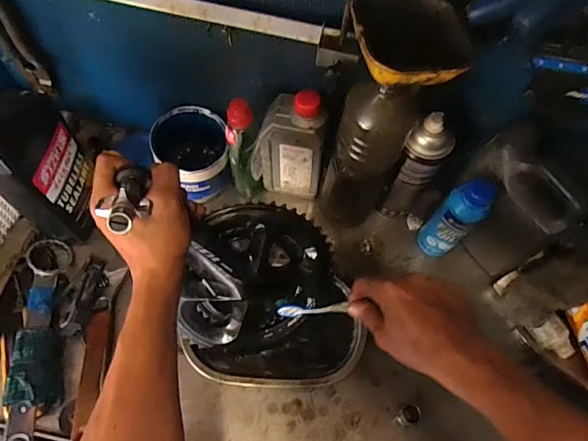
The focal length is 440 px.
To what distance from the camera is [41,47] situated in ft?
1.845

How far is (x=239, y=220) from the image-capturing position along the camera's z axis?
0.465 meters

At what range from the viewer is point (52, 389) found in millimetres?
501

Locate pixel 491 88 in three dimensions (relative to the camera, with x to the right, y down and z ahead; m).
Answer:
(0.219, -0.146, 0.490)

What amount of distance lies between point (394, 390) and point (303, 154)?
30.9 centimetres

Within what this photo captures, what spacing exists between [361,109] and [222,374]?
1.081 ft

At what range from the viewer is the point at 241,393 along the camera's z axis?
0.521 meters

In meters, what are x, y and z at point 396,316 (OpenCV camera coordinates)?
(0.095, 0.089, 0.411)

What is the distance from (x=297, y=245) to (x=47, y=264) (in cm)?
33.6

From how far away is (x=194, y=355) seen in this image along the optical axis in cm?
51.3

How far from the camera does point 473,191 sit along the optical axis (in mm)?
493

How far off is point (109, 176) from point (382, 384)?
391 millimetres

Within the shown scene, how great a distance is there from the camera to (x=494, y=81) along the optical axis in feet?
1.584

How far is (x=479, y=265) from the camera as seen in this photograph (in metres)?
0.618

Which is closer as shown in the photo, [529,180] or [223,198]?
[529,180]

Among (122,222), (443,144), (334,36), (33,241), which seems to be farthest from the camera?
(33,241)

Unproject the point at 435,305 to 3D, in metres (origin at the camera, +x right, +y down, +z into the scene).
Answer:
(0.131, 0.079, 0.411)

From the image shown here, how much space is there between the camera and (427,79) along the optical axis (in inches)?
13.82

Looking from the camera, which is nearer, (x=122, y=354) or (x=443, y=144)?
(x=122, y=354)

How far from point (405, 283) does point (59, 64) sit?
1.721 ft

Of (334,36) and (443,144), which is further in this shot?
(443,144)

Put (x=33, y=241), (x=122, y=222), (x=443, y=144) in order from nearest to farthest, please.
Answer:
(x=122, y=222)
(x=443, y=144)
(x=33, y=241)

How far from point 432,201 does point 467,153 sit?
0.106 m
